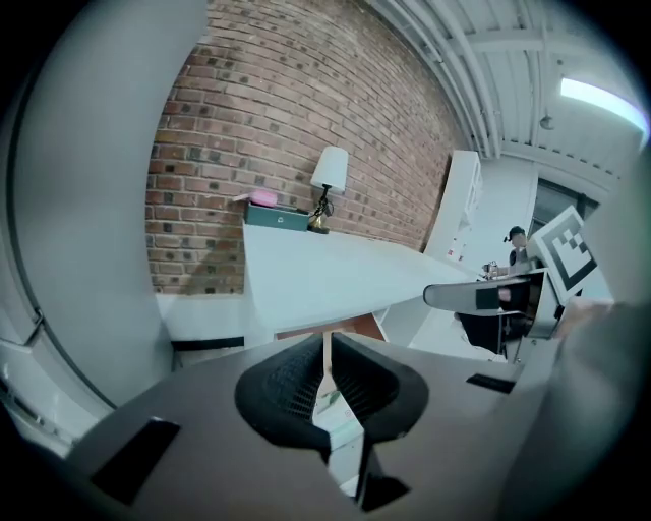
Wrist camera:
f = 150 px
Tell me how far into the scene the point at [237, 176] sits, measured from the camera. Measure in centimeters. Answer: 55.9cm
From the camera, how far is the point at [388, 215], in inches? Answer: 45.3in
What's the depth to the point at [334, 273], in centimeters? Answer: 32.8cm
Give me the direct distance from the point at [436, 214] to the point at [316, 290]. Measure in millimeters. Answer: 2051mm
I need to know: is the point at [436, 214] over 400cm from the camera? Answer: no
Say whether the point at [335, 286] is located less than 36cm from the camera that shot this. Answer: yes
